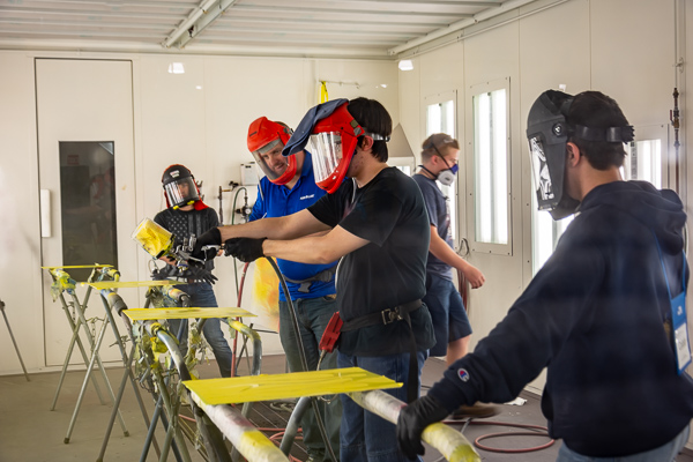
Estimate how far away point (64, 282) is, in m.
4.863
